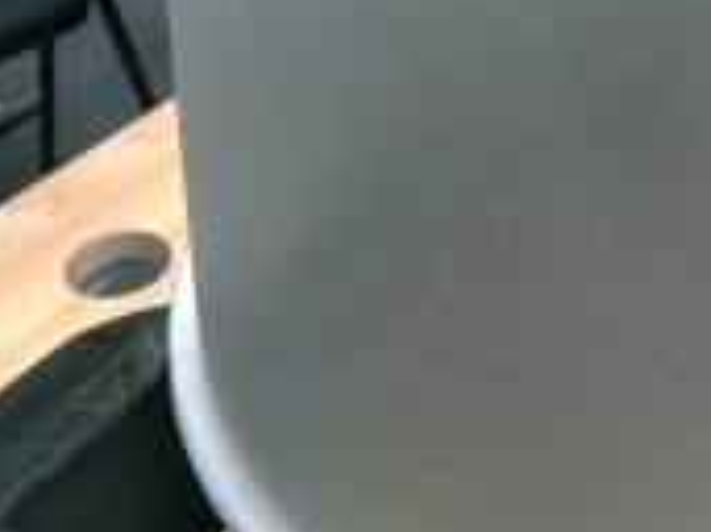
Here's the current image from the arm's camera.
Measured from the camera, the spot at x=35, y=197 is 52.4 cm away.
The distance from the camera to the spot at x=189, y=401 is 7.5 cm.
The camera's distance to the spot at x=259, y=189 comes out to 5.0 cm.
Depth-wise, of the spot at x=197, y=396 and the spot at x=584, y=500, the nearer is the spot at x=584, y=500.
From the viewpoint of this photo, the spot at x=534, y=97 is 3.7 cm away.
